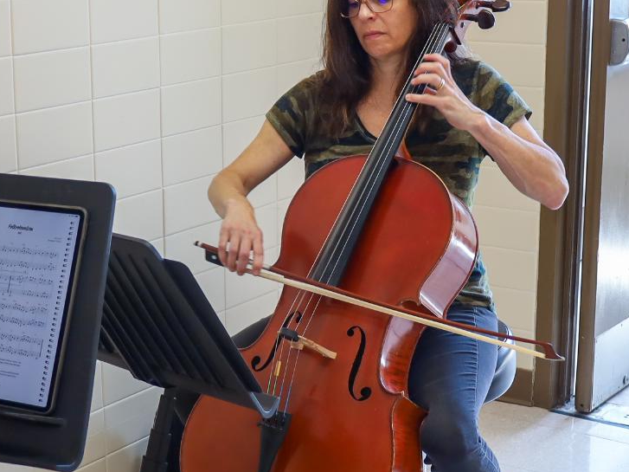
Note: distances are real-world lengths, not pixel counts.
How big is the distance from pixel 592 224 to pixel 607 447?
1.74 feet

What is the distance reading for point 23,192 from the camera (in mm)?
1705

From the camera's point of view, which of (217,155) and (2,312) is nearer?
(2,312)

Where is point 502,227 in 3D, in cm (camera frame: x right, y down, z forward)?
(46, -2, 352)

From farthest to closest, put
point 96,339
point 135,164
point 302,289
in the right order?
point 135,164
point 302,289
point 96,339

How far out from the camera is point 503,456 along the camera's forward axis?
324 centimetres

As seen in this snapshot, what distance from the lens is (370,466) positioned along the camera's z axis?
6.71 ft

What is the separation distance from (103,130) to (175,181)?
25cm

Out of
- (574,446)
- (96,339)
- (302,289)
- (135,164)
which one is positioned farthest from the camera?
(574,446)

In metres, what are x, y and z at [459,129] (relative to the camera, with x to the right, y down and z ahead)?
(0.24, -0.18, 2.40)

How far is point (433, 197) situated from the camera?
2189mm

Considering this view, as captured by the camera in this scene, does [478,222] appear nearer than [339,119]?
No

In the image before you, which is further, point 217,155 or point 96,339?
point 217,155

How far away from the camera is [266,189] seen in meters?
3.06

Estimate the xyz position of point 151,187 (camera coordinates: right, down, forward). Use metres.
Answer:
(-0.32, -0.10, 2.71)

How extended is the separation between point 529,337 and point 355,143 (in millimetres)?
1160

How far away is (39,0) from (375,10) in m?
0.58

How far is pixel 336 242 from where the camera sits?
85.0 inches

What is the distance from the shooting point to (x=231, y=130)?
9.62 ft

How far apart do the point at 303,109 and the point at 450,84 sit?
387 mm

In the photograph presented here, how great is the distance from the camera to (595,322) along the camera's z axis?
11.4 ft

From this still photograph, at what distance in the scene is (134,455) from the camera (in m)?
2.77

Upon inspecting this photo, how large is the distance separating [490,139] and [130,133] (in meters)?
0.72
